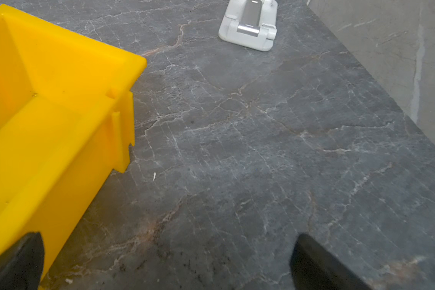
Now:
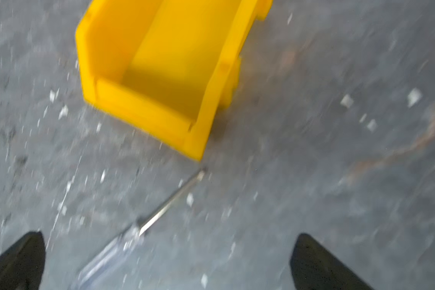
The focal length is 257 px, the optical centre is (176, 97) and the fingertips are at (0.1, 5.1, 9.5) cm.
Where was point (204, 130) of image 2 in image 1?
out of view
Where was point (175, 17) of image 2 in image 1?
[7, 154]
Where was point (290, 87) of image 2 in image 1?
[143, 284]
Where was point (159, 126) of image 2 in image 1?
out of view
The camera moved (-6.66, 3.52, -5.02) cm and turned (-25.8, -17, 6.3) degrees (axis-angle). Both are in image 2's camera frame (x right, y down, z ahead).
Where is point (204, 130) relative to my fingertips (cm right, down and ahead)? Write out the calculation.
Same point in image 1: out of view, so can't triangulate
Estimated depth ≈ 18.8 cm
Right of the camera = (x - centre x) * depth / focal length = (204 - 176) * 18.8 / 257 = 2.0 cm
Down from the camera = (y - centre y) * depth / focal length = (130 - 97) * 18.8 / 257 = 2.4 cm
From the fingertips = (right, down, depth) - fingertips = (2.0, 2.4, 18.8) - (0.1, 5.1, 9.5) = (1.9, -2.7, 9.3) cm
Is that point where the fingertips would close? no
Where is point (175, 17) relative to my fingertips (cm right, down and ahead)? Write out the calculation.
Same point in image 1: (7, 154)
Lens distortion: small
With the camera's turn undone = (7, 154) rotated by (25.8, 17, -6.3) degrees = (102, 48)
Shift in x = 102 - 175 = -73 px
Pixels from centre = 102 - 176 = -74 px
Depth = (focal length * move right - pixels from centre * move ahead) / shift = (257 * (-6.66) - (-74) * (-5.02)) / (-73) = (-1711.62 - 371.48) / (-73) = -2083.1 / (-73) = 28.5 cm
Right of the camera ≈ -0.2 cm
Down from the camera ≈ -8.3 cm
From the fingertips = (right, down, depth) - fingertips = (-0.2, -8.3, 28.5) - (0.1, 5.1, 9.5) = (-0.3, -13.4, 19.0) cm
Is that point where the fingertips would close? no
